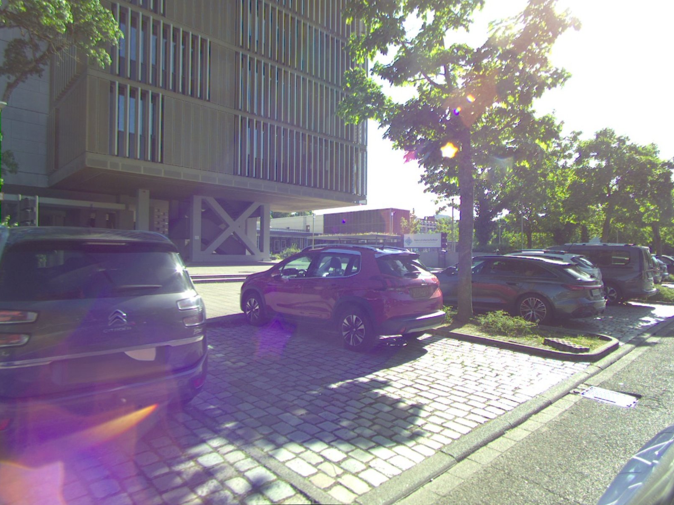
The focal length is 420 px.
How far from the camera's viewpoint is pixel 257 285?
7.89 m

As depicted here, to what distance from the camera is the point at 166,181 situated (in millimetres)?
23417

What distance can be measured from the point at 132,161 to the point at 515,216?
98.0 feet

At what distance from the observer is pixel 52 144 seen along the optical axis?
2293cm

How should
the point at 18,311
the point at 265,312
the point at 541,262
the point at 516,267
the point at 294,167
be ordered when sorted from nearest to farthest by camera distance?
the point at 18,311 → the point at 265,312 → the point at 541,262 → the point at 516,267 → the point at 294,167

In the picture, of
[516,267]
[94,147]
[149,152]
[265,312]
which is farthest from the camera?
[149,152]

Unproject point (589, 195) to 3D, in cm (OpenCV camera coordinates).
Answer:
(834, -181, 1442)

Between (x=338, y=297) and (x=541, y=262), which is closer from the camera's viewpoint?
(x=338, y=297)

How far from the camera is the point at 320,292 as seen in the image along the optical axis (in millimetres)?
6724

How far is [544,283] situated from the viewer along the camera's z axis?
29.6 feet

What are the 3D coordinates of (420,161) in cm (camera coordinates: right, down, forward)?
(171, -180, 875)

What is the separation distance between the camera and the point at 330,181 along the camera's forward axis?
30121mm

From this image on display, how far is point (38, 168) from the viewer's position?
24.3 meters

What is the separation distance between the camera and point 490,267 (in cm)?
998

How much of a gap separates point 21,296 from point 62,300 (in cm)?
23

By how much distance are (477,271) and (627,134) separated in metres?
8.98

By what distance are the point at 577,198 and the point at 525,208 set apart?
71.6ft

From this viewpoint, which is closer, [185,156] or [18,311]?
[18,311]

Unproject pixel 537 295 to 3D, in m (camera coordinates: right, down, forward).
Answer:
(4.69, 0.97, 10.17)

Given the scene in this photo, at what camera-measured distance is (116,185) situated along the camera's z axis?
24994mm

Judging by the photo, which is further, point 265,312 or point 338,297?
point 265,312

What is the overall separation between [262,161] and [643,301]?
19.5 meters

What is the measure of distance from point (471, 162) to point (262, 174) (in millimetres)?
18671
